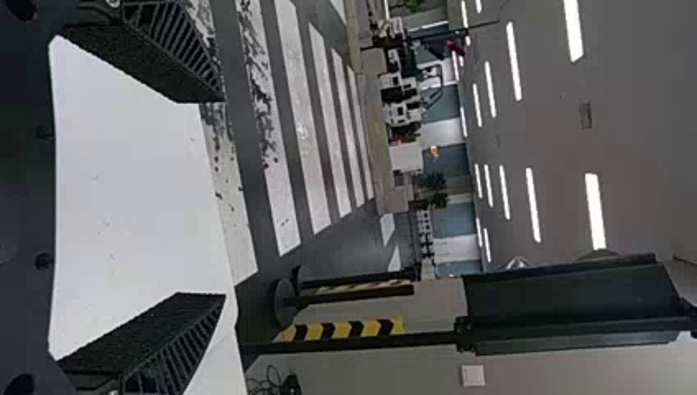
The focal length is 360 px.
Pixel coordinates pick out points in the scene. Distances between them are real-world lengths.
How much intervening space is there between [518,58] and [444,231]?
8.080 m

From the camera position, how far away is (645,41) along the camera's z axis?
250.4 centimetres

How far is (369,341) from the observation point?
1439mm

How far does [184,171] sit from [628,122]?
341.9cm

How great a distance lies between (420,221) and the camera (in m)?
13.145

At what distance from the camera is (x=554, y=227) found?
510.2cm

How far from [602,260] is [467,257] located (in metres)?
11.946

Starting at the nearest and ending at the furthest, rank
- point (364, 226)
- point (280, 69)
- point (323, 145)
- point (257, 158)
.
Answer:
1. point (257, 158)
2. point (280, 69)
3. point (323, 145)
4. point (364, 226)

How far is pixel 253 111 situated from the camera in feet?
7.969

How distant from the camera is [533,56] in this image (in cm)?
491.7

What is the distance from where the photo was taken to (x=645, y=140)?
2.668 metres

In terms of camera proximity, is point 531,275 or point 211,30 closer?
point 531,275

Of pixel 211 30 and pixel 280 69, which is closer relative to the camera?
pixel 211 30

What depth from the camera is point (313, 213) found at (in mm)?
3260

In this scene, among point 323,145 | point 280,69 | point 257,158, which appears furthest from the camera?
point 323,145

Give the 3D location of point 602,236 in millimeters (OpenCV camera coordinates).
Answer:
(2509, 407, 3578)

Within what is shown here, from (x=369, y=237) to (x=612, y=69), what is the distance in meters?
3.637

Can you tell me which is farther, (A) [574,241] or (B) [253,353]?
(A) [574,241]

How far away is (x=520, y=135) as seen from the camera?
245.42 inches

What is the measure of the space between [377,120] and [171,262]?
7.232 metres

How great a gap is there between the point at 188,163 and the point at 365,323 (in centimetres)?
195.3

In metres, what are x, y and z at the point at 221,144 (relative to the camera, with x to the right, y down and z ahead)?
(-0.742, -0.290, 1.988)

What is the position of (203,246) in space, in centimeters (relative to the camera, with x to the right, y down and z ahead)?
(-23.5, 7.8, 55.4)
